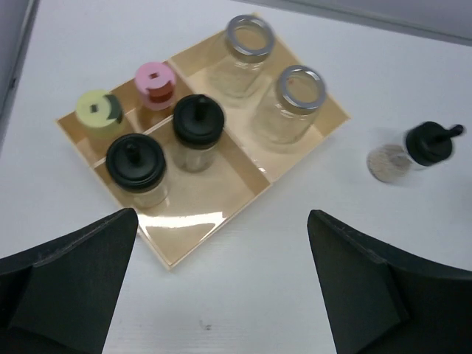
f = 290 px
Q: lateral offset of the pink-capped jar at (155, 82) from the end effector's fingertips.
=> 8.5 centimeters to the left
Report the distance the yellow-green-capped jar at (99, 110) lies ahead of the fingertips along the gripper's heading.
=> 17.3 centimeters
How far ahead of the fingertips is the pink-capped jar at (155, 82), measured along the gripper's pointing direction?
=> 21.7 centimeters
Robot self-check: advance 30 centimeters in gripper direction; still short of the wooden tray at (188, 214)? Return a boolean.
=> false
